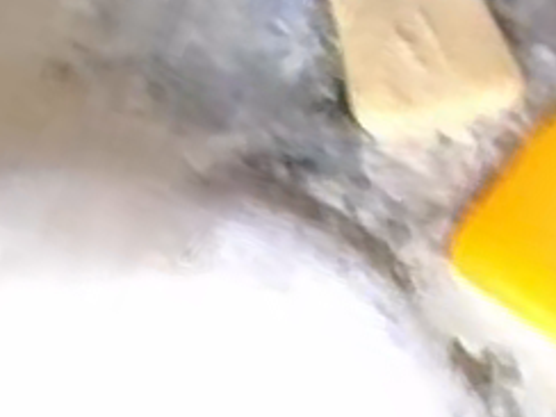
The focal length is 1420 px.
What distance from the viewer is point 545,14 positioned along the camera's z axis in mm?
445

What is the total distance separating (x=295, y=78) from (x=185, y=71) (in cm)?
3.3

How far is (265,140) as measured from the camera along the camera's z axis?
41.9 cm

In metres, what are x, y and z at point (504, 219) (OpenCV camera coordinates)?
(0.063, 0.003, 0.408)

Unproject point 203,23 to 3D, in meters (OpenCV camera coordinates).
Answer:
(-0.022, -0.056, 0.430)

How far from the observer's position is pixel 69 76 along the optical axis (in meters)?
0.421

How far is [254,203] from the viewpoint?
1.350 feet

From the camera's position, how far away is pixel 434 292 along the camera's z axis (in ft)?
1.322

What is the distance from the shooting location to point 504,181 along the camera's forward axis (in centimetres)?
41.2

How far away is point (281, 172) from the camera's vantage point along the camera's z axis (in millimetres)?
416

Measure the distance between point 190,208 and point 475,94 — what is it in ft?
0.287

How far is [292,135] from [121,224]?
5.7 cm

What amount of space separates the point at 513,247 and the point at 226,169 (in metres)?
0.083

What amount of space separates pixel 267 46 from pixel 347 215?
58mm

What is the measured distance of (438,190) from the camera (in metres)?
0.418

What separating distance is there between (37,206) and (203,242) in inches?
1.99

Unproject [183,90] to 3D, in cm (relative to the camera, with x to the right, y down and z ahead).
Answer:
(-2.8, -3.5, 42.1)

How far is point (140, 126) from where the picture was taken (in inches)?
16.29
